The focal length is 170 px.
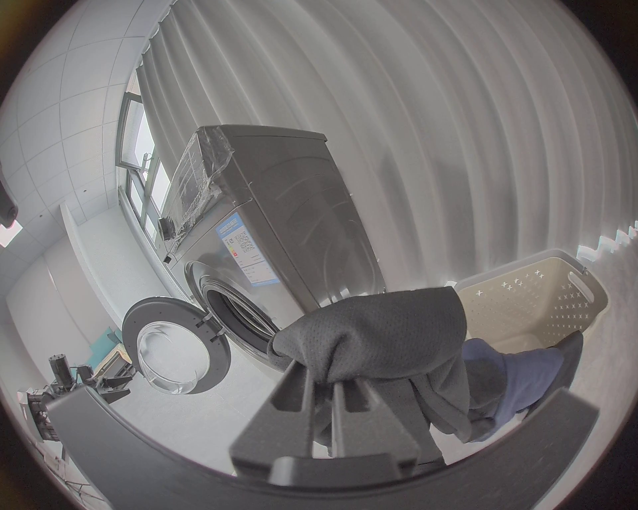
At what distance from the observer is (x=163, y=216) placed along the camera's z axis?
314mm

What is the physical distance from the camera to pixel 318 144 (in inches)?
16.07

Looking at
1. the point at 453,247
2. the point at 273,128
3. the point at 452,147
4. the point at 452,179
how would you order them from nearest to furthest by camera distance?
the point at 273,128, the point at 452,147, the point at 452,179, the point at 453,247

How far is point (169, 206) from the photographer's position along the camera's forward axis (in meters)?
0.268

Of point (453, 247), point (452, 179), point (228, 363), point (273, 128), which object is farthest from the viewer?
point (453, 247)

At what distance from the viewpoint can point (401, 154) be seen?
514mm

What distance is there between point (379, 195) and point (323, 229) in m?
0.467

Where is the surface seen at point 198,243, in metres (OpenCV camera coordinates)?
(-0.222, -0.021, 0.277)

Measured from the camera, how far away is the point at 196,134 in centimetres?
15.9

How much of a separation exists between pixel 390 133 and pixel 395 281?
2.137 feet

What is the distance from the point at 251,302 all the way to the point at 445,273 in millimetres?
862

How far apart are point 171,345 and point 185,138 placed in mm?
1147

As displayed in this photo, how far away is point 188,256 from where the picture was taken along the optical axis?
333mm

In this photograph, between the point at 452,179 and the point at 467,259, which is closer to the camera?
the point at 452,179

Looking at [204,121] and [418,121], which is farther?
[204,121]

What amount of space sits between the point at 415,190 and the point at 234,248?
2.043 feet

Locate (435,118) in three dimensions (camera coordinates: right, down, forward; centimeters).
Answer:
(38.4, -45.3, 41.1)

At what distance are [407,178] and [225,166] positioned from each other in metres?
0.586

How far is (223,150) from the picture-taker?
0.180 meters

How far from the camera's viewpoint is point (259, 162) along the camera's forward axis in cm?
22.7

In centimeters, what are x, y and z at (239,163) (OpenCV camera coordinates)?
(-10.5, -12.0, 19.8)

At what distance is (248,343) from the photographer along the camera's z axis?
535mm

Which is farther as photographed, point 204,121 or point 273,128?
point 204,121
